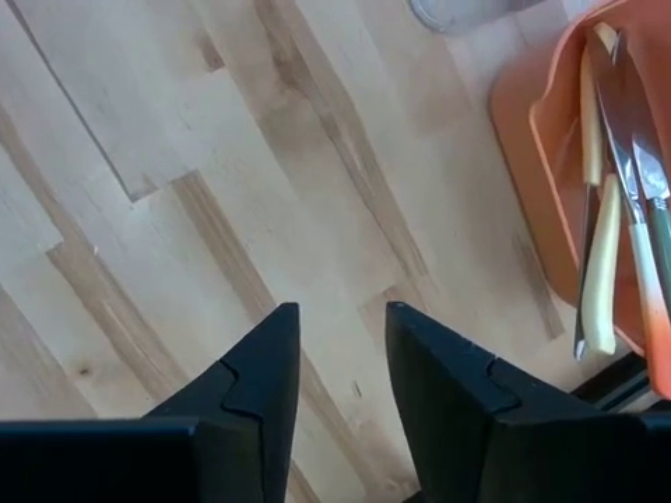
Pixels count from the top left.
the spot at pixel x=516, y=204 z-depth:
325 millimeters.
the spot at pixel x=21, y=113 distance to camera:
239 millimeters.
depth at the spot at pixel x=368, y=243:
302 millimeters.
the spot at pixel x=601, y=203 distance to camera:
289 millimeters.
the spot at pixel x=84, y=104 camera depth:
247 millimeters.
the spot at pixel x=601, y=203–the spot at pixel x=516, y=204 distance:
52 millimeters.
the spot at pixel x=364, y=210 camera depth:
298 millimeters.
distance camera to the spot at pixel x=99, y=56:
245 millimeters.
